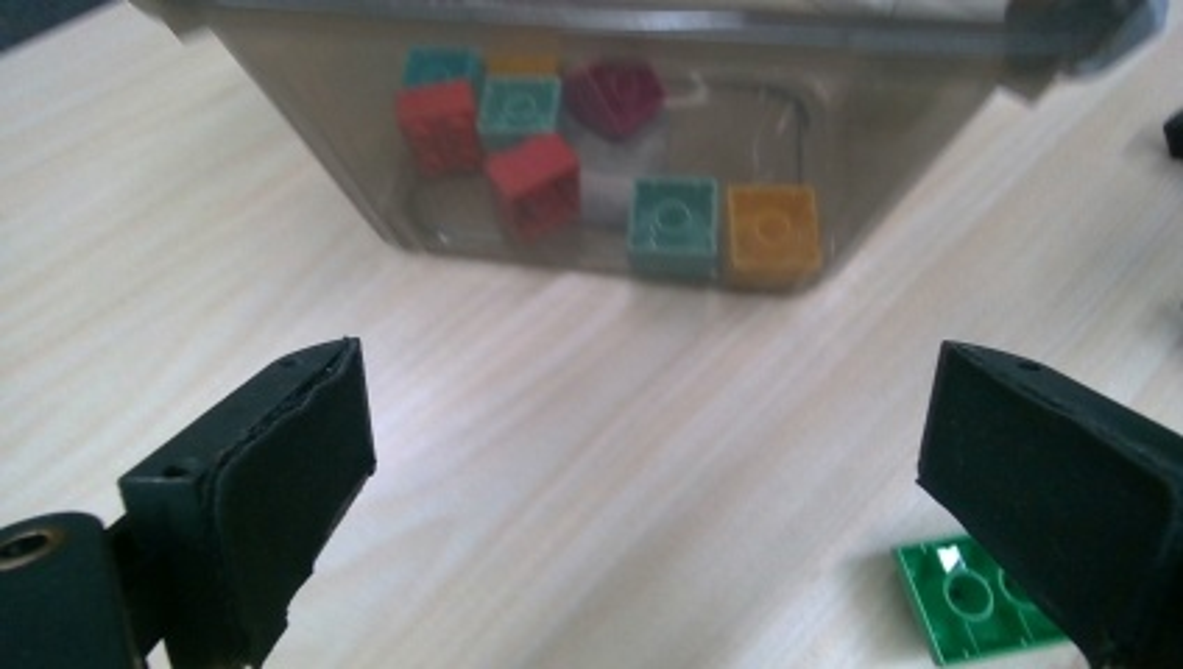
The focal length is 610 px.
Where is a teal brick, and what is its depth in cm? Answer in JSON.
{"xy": [676, 202], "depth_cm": 19.4}
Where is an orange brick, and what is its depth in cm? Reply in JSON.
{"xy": [774, 229], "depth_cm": 20.0}
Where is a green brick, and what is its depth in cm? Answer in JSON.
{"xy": [980, 620], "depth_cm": 16.9}
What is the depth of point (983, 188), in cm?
26.0
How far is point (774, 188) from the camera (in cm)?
17.9
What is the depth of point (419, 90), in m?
0.161
